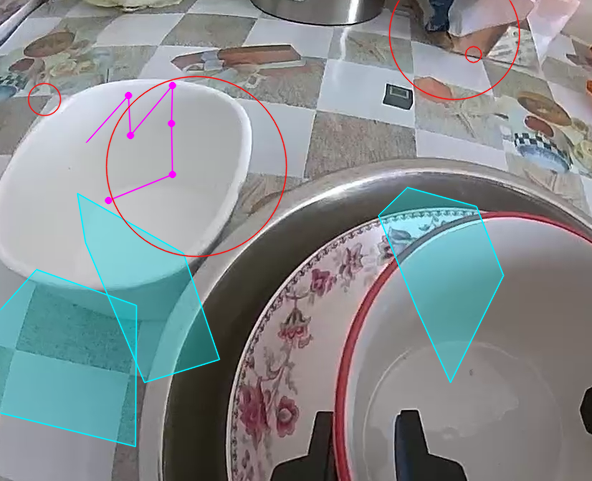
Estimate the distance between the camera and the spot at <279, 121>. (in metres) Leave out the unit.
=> 0.274
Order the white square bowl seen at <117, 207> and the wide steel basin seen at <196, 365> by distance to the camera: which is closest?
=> wide steel basin
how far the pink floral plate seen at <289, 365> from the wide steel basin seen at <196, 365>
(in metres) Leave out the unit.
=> 0.033
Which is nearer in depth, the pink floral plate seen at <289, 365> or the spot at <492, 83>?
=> pink floral plate seen at <289, 365>
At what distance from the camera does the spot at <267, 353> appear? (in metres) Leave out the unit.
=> 0.139
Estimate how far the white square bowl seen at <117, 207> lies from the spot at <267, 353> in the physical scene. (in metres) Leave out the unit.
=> 0.140
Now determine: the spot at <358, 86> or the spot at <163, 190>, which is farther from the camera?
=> spot at <358, 86>
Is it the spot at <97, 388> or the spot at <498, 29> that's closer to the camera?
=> spot at <97, 388>
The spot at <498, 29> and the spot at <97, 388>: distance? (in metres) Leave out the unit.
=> 0.377
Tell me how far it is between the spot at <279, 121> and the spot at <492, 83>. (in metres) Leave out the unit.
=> 0.187
